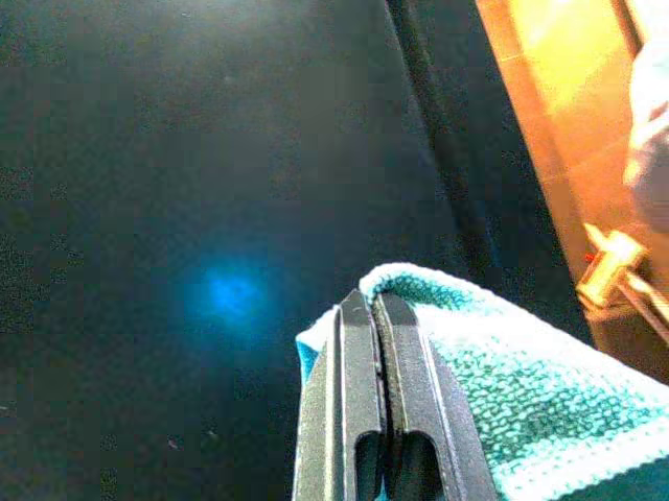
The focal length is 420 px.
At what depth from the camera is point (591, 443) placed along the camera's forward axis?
0.077 metres

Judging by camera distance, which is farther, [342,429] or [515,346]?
[515,346]

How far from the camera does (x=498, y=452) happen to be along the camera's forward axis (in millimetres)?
81

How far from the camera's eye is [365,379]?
7.6 centimetres

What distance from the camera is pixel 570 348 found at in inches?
3.66

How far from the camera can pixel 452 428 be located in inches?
2.69

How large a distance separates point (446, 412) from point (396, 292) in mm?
45

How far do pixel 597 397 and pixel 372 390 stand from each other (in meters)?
0.045

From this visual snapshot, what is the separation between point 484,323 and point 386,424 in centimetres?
4.6

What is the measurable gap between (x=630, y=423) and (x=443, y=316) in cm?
4.2

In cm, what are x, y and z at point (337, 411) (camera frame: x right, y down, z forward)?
(0.1, 2.8, 7.2)

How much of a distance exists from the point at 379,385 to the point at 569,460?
0.121ft

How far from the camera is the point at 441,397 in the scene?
72 millimetres

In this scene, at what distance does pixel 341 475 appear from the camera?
6.2 centimetres

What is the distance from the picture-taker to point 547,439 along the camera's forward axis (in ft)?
0.261

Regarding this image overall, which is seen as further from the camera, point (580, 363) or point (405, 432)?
point (580, 363)

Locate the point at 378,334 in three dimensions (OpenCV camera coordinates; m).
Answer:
(0.009, 0.019, 0.089)

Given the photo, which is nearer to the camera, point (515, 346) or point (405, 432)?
point (405, 432)

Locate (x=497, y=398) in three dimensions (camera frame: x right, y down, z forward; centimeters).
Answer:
(3.3, 3.1, 8.6)

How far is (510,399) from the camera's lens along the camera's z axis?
8.5cm
